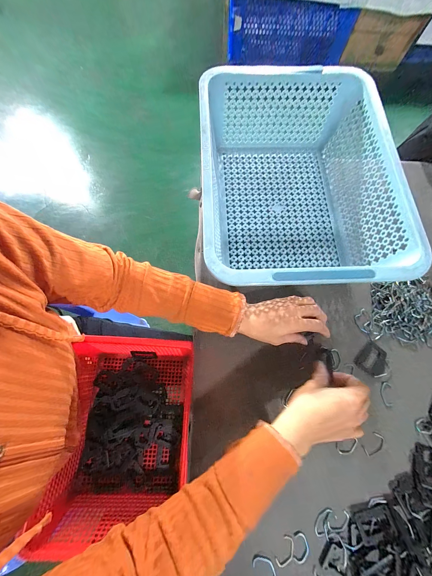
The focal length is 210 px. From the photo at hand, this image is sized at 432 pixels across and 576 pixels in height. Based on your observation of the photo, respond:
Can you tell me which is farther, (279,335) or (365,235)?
(365,235)

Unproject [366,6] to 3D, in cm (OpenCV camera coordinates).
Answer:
(104.2, -193.7, 157.2)

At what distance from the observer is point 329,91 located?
0.420 meters

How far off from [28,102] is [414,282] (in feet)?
8.390

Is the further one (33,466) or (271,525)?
(271,525)

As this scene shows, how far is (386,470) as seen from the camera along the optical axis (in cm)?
30.0

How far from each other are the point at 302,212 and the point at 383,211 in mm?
137

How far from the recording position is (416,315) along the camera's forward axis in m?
0.369

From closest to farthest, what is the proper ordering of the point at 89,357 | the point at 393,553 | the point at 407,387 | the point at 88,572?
the point at 88,572 → the point at 393,553 → the point at 407,387 → the point at 89,357

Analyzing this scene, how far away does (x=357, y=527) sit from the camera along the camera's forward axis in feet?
0.902

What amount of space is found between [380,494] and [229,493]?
0.250m

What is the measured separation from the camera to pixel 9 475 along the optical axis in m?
0.160

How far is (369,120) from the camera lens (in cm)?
37.7

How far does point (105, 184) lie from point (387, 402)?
153.5 cm

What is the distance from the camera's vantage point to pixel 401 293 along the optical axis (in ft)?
1.235

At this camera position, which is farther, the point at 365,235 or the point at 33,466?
the point at 365,235

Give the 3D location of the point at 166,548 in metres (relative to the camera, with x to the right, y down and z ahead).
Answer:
(-0.047, 0.248, 0.191)

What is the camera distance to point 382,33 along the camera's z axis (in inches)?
69.16

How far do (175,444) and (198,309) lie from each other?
11.73 inches

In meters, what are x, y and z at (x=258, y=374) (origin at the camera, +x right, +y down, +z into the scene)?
(0.068, 0.140, 0.334)

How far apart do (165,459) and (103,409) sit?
0.510ft

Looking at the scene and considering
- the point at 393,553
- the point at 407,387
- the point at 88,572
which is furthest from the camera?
the point at 407,387

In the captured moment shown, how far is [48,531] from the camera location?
0.305 metres
